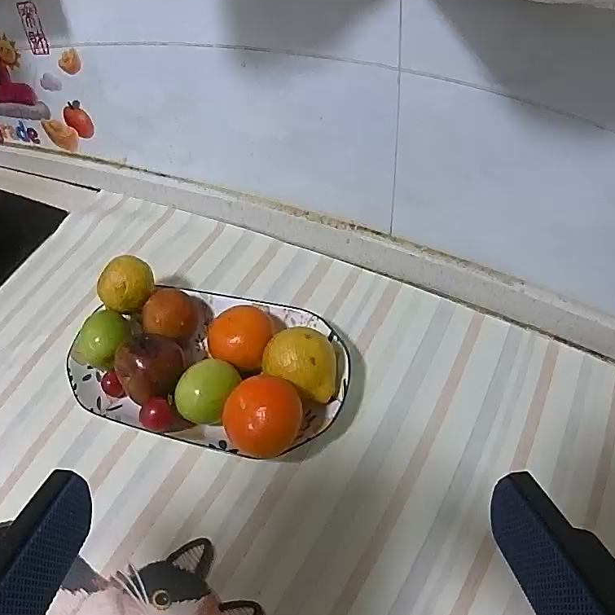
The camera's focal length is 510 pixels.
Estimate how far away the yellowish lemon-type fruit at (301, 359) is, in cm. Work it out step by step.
Physical size ≈ 6.9 cm
Endpoints: (270, 340), (340, 382)
Size in pixels = √((340 - 270)² + (382 - 340)²) = 82 px
Distance = focal length · physical size / size in pixels = 510 · 6.9 / 82 = 42.9 cm
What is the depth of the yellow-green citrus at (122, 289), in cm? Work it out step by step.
Physical size ≈ 5.6 cm
Endpoints: (112, 310), (138, 258)
Size in pixels = √((138 - 112)² + (310 - 258)²) = 58 px
Distance = focal length · physical size / size in pixels = 510 · 5.6 / 58 = 49.2 cm
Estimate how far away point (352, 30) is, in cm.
35.1
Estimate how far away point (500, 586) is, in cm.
34.1
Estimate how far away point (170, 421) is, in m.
0.410
